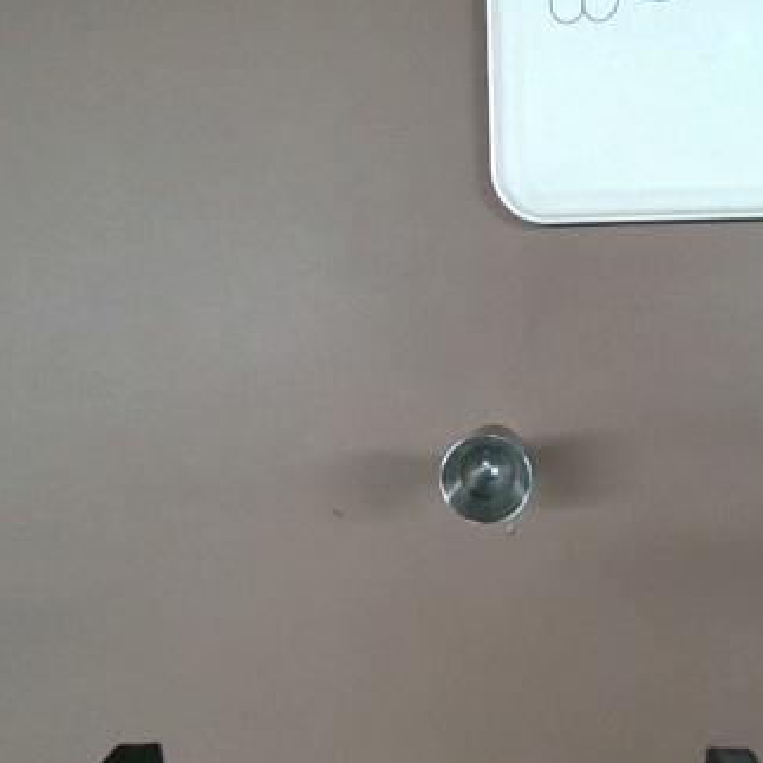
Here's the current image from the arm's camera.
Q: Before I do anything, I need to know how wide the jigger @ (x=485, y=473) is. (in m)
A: 0.057
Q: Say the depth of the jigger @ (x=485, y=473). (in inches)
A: 21.9
